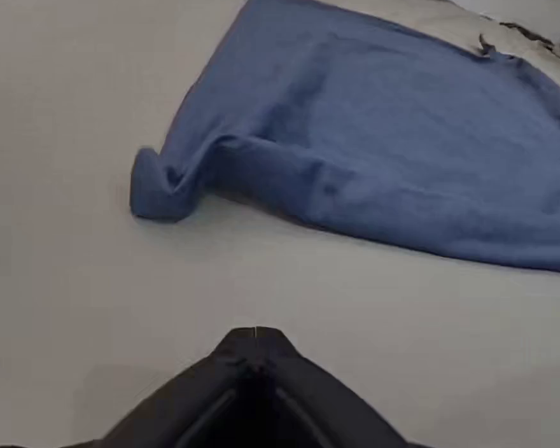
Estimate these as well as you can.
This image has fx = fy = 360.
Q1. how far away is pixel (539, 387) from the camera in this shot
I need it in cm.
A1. 17.5 centimeters

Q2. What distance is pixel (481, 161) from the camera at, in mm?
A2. 318 millimeters

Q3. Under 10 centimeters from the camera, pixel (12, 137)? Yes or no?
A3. no

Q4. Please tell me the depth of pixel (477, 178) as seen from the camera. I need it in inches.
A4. 11.6 inches

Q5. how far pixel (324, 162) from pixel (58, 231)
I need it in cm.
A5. 16.3 centimeters

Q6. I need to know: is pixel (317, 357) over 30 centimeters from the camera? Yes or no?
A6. no

